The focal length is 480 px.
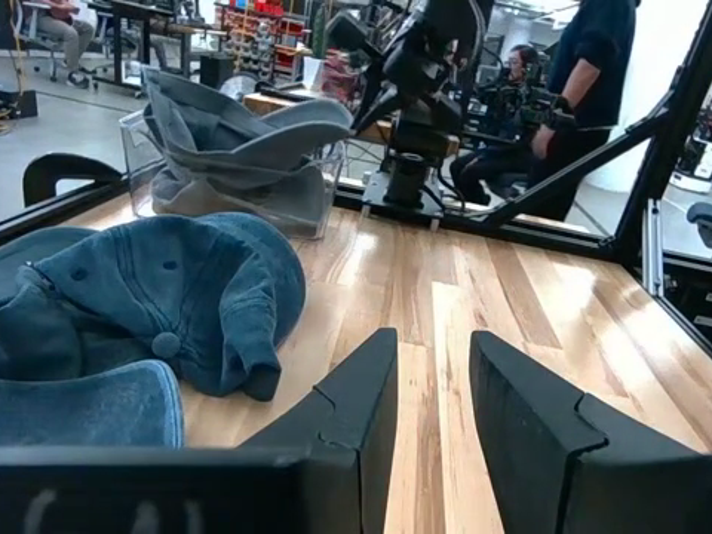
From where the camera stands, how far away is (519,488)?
0.237ft

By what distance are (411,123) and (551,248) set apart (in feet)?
0.974

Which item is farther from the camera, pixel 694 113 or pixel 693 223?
pixel 693 223

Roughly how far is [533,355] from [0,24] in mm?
4798

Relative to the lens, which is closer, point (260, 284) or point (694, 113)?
point (260, 284)

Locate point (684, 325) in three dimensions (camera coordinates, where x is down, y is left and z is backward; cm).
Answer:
(7.1, -40.0, -54.6)

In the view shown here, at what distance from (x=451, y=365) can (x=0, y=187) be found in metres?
3.224

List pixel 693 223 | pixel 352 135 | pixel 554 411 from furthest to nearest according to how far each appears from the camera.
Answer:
pixel 693 223 > pixel 352 135 > pixel 554 411

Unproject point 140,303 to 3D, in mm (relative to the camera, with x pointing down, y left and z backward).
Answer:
(25, 149, -347)

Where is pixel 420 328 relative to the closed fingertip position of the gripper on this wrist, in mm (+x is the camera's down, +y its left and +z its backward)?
(40, -43, -356)

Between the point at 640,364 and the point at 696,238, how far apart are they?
3499 mm

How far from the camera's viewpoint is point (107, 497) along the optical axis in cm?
3.6

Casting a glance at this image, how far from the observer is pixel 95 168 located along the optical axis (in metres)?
0.625

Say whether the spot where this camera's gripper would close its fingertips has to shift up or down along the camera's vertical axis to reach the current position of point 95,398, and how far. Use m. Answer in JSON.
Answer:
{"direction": "down", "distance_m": 0.056}

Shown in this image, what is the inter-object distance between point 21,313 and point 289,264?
0.612 ft

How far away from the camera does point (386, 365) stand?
3.32 inches

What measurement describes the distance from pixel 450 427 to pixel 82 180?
1.809ft

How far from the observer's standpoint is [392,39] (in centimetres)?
56.6

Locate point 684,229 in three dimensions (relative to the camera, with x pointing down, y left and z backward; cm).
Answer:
(-27.5, -237.4, -324.8)

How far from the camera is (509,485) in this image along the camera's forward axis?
7.7 centimetres

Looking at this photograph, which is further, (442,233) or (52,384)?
(442,233)

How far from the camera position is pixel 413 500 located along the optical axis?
11.00 inches

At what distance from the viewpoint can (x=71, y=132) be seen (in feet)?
13.110

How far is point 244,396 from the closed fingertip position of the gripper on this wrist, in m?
0.263

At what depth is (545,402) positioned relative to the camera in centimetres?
6.7

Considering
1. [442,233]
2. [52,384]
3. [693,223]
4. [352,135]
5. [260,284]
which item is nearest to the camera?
[52,384]

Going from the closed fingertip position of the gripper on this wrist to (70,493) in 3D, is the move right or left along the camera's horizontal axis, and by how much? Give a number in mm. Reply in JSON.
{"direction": "left", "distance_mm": 41}
